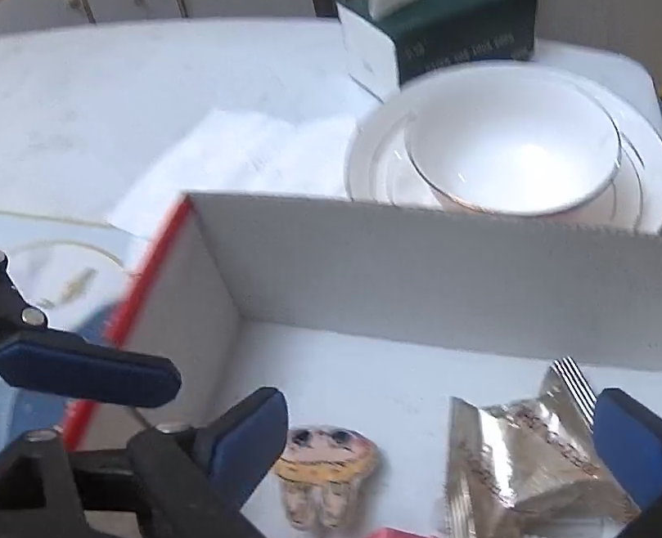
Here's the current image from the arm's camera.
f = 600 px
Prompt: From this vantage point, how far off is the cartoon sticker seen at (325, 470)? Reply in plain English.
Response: The cartoon sticker seen at (325, 470) appears at a camera distance of 27.0cm.

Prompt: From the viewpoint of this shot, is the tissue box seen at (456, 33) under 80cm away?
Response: Yes

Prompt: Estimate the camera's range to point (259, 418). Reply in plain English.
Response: The camera's distance to point (259, 418) comes out to 12.9cm.

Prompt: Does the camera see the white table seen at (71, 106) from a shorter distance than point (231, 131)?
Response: No

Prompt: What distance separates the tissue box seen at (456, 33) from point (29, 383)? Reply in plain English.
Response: A string stretched from the tissue box seen at (456, 33) to point (29, 383) would measure 39.6cm.

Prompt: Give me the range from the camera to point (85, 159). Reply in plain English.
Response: In this image, the depth of point (85, 159) is roughly 51.5cm.

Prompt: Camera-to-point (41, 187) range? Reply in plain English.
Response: The camera depth at point (41, 187) is 50.3cm.

